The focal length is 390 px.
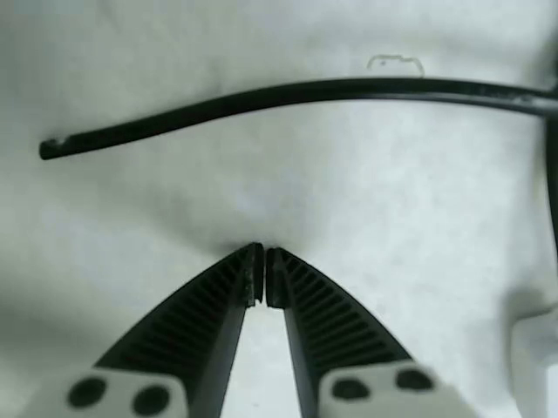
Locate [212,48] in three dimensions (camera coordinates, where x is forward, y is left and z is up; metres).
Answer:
(0.095, 0.015, 0.037)

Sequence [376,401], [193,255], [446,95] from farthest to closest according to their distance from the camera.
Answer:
[193,255] → [446,95] → [376,401]

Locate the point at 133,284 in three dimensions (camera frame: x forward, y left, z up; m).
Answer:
(0.130, 0.046, -0.026)

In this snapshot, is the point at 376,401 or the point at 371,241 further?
the point at 371,241

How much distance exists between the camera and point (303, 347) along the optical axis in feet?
0.28

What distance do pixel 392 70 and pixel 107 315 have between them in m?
0.12

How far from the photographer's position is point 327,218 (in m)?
0.12

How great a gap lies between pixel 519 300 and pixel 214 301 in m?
0.10

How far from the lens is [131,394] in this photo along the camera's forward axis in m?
0.07

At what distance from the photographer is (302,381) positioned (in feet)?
0.28

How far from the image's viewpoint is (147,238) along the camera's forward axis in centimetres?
12.1

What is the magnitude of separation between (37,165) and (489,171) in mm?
124

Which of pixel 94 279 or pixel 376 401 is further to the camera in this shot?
pixel 94 279

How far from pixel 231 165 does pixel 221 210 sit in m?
0.01

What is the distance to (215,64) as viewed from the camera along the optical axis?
97mm

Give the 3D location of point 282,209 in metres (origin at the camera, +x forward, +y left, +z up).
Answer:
(0.114, -0.002, -0.002)

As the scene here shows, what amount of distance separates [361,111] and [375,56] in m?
0.01

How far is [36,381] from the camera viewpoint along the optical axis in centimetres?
15.4

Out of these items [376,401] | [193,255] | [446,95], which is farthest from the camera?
[193,255]

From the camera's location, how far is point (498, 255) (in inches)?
4.64

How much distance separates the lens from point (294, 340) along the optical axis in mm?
95

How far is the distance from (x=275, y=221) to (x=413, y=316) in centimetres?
5.7

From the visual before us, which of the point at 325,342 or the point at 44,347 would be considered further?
the point at 44,347
